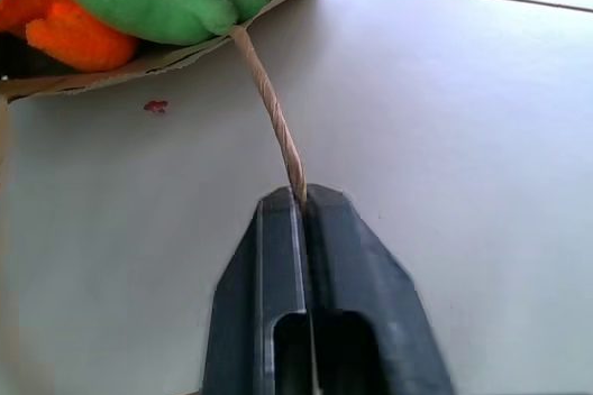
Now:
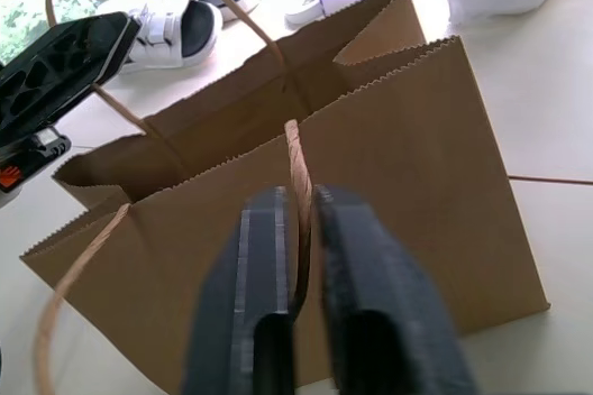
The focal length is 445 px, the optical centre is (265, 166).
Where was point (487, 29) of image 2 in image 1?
out of view
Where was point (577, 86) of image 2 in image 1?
out of view
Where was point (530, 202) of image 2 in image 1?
[419, 0]
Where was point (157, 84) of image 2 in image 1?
out of view
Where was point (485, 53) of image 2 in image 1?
out of view
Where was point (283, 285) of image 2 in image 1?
on the gripper
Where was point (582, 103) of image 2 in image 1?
out of view
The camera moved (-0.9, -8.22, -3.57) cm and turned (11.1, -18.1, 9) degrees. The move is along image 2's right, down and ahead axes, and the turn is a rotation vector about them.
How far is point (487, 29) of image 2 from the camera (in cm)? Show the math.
In image 1: out of view, so can't triangulate
Estimated depth ≈ 36.5 cm
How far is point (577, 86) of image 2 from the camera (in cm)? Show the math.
In image 1: out of view, so can't triangulate
Estimated depth ≈ 28.6 cm
